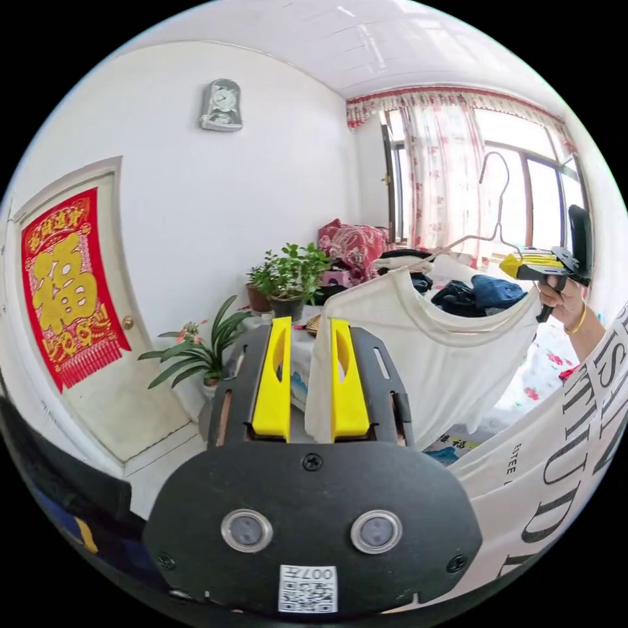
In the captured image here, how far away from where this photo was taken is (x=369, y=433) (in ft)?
0.199

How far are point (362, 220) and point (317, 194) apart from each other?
2.857 ft

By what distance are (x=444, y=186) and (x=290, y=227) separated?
6.624 ft

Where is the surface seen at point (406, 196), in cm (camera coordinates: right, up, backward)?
(114.2, 153.1, -184.1)

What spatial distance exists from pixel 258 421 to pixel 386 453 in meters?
0.047

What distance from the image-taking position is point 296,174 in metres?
1.343

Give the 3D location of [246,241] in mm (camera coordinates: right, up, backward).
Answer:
(-499, 558, -1211)

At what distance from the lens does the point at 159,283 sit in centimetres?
83.1

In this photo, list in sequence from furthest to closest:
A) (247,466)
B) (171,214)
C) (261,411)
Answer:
(171,214) → (261,411) → (247,466)

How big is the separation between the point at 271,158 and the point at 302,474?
175.8 cm

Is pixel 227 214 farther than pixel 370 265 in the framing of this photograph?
No

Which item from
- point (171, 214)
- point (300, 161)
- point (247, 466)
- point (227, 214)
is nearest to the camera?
point (247, 466)

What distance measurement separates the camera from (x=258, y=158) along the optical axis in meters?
1.056

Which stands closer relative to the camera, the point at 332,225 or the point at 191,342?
the point at 191,342

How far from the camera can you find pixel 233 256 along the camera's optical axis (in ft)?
3.824

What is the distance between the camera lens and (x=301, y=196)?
1460mm

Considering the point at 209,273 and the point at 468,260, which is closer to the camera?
the point at 209,273

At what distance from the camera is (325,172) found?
1.566m

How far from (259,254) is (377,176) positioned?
1828mm

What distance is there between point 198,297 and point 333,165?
1.912m

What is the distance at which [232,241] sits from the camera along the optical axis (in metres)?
1.132

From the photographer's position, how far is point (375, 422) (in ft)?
0.204

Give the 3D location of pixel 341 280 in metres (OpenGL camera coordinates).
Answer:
(0.229, 0.344, -1.605)
